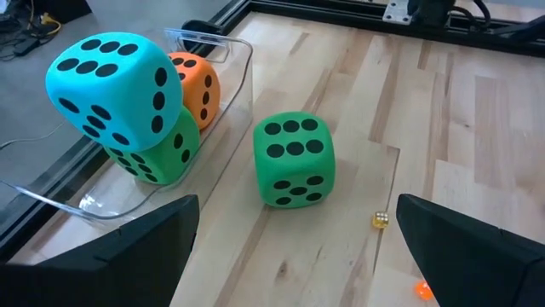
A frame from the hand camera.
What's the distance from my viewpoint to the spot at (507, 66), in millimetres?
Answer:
About 447 mm
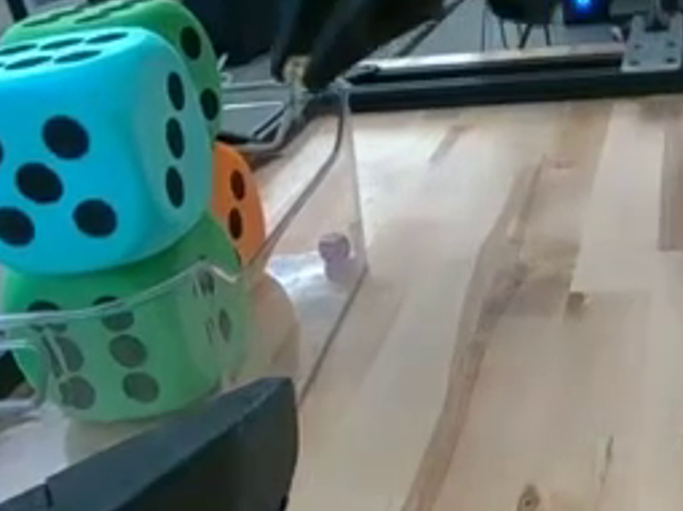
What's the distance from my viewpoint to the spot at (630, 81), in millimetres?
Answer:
About 703 mm
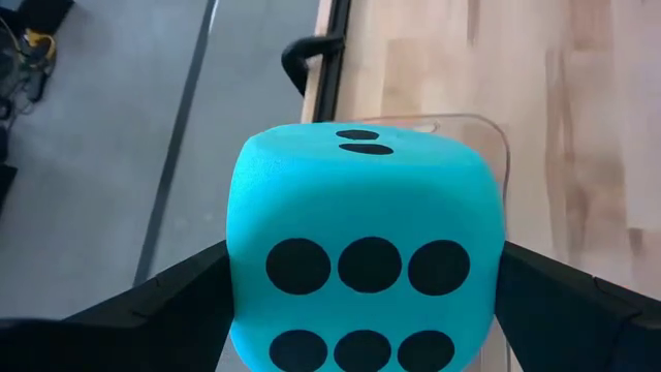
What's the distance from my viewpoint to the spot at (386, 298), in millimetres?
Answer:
About 90 mm
